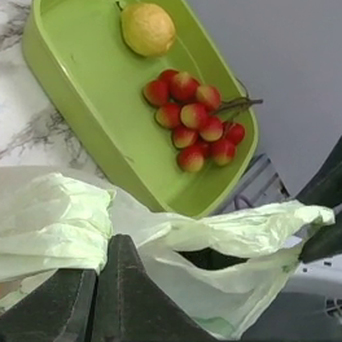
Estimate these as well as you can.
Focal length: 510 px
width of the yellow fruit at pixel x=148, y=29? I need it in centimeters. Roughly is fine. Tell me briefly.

Maybe 8 centimeters.

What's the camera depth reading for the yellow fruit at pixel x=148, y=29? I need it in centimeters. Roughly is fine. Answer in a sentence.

The camera is 72 centimeters from the yellow fruit at pixel x=148, y=29.

